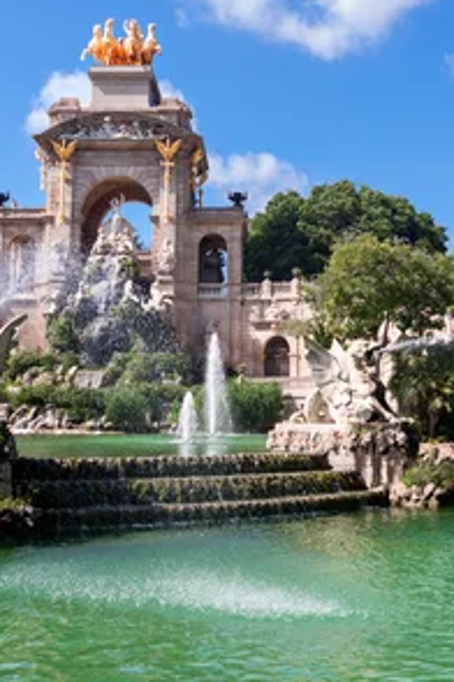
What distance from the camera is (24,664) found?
10117 mm

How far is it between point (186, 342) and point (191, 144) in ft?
37.7

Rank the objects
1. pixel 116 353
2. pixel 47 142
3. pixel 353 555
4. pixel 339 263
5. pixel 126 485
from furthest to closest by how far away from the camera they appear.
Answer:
pixel 47 142
pixel 116 353
pixel 339 263
pixel 126 485
pixel 353 555

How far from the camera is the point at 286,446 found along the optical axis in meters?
26.3

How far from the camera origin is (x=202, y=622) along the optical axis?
38.8 feet

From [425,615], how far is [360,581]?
84.3 inches

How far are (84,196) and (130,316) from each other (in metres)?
10.6

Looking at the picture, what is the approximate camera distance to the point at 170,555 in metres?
16.4

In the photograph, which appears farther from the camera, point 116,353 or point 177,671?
point 116,353

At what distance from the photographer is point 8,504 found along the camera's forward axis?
1766cm

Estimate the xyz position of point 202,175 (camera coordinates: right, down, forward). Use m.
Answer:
(-1.51, -10.21, 71.06)

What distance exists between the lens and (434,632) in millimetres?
11473

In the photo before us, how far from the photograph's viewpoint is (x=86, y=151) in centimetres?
6545

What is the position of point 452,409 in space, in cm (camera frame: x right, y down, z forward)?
(515, 153, 2678)

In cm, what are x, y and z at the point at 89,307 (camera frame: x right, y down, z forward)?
(-695, -172, 5882)

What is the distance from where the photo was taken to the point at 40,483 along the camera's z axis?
19.0 m

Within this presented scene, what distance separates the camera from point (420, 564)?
51.6 feet

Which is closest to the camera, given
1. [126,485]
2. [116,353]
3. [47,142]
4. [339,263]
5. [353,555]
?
[353,555]

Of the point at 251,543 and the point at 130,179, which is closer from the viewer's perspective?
the point at 251,543

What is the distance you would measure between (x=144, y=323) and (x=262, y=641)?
157ft

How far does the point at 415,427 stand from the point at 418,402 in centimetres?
160

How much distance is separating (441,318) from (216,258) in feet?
115

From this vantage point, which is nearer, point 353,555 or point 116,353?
point 353,555
